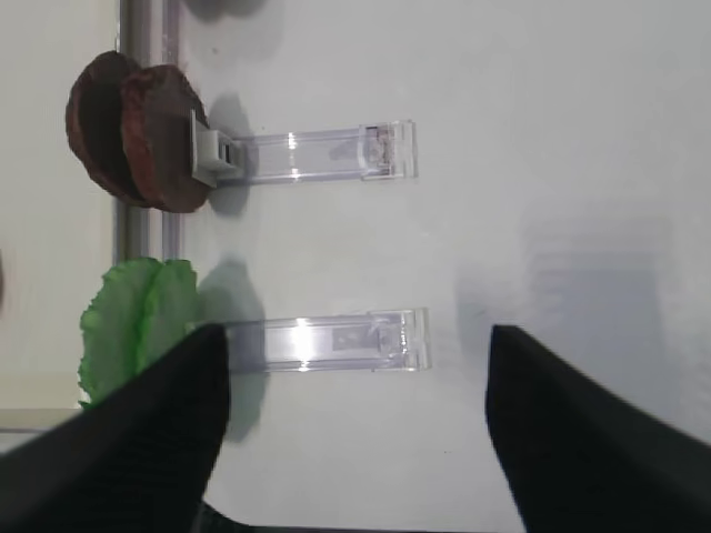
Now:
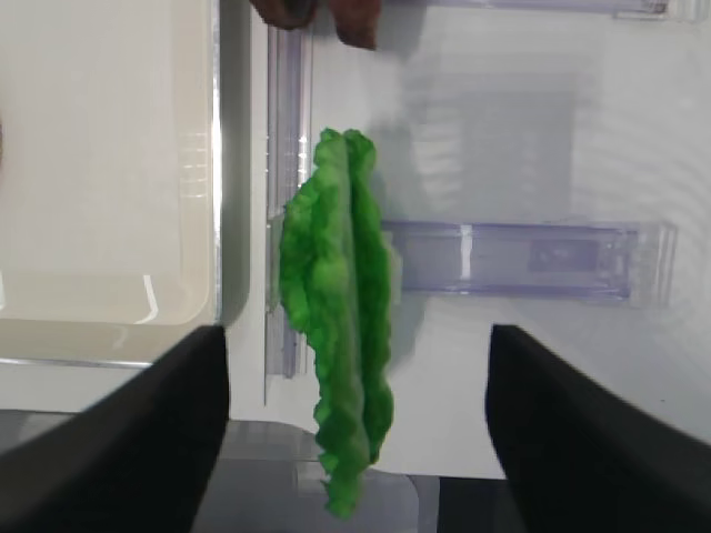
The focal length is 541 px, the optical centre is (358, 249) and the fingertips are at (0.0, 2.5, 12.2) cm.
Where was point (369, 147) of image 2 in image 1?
[188, 269]
